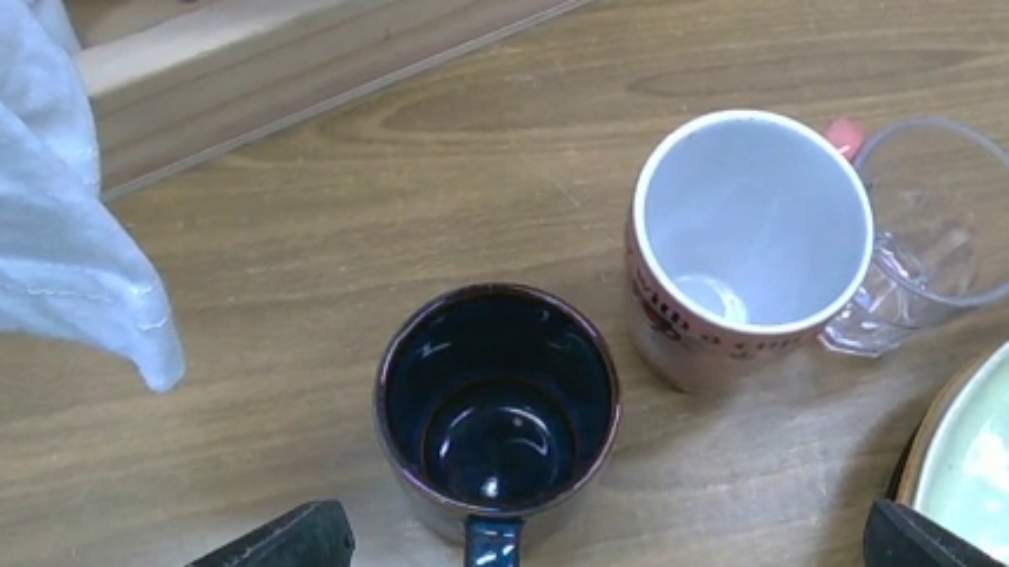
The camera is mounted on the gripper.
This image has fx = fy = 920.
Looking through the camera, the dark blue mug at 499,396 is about 30.1 centimeters away.
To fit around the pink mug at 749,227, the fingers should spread 7.2 centimeters.
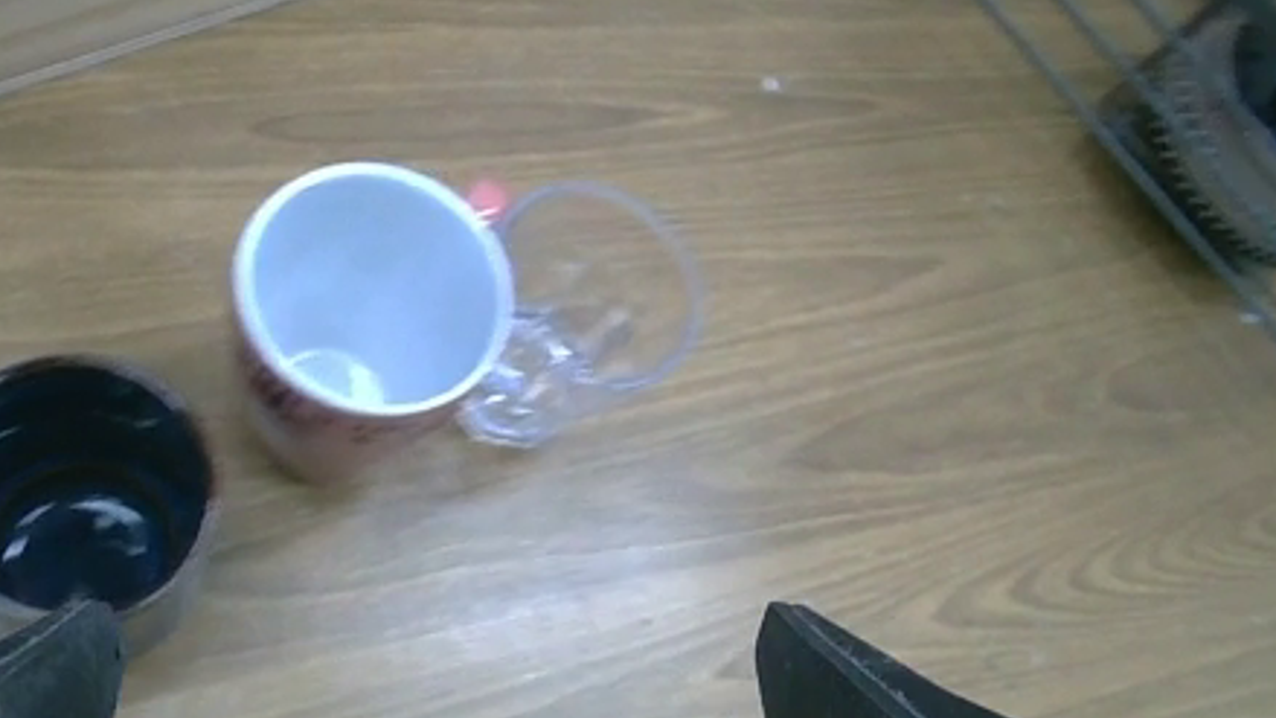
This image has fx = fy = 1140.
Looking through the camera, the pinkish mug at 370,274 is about 31.7 centimeters away.
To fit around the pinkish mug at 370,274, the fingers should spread 7.4 centimeters.
